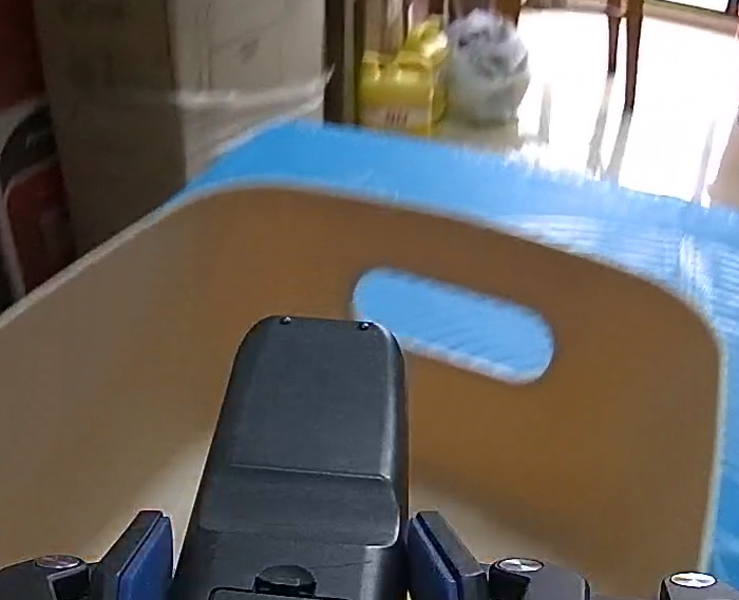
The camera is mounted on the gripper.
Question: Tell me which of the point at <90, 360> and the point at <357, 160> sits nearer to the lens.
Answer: Should be the point at <90, 360>.

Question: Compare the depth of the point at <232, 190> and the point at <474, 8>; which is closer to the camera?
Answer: Going with the point at <232, 190>.

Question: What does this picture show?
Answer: It shows a gripper holding a black object above a tan bin on a blue surface, with a box, a yellow container and a plastic bag in the background.

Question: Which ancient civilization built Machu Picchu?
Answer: Machu Picchu was built by the Inca in the 15th century.

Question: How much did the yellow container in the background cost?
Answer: Can't tell from the photo.

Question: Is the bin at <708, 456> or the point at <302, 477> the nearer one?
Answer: It's the point at <302, 477>.

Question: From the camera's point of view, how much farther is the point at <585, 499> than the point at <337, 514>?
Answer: Roughly 166 mm farther from the camera.

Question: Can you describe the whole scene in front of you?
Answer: My gripper is holding a dark, rounded device over an open tan bin with an oval handle cutout. The bin sits on a bright blue surface. Behind it are a large cardboard box, a yellow container, a stuffed plastic bag and a shiny, brightly lit floor.

